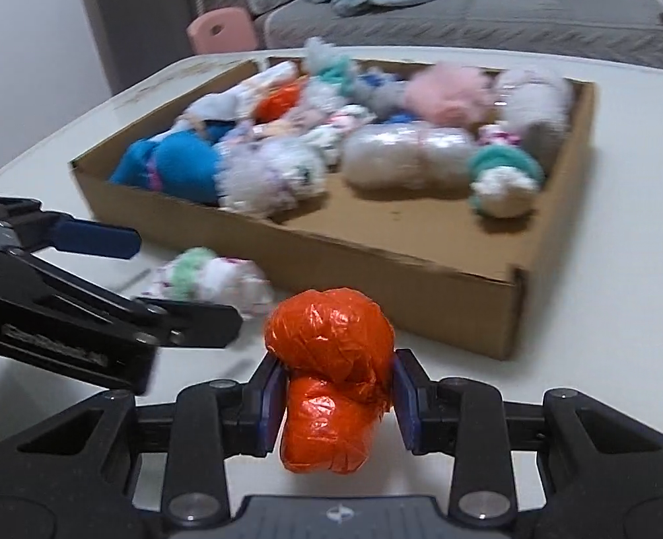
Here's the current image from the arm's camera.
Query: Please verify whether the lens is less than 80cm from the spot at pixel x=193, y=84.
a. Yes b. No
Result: a. Yes
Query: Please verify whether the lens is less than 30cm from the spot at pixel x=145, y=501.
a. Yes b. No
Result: a. Yes
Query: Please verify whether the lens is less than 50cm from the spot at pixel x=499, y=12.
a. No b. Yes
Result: a. No
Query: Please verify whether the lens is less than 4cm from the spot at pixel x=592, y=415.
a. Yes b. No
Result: b. No
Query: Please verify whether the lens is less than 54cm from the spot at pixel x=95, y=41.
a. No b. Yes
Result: a. No
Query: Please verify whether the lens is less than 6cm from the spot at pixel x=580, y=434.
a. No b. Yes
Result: a. No
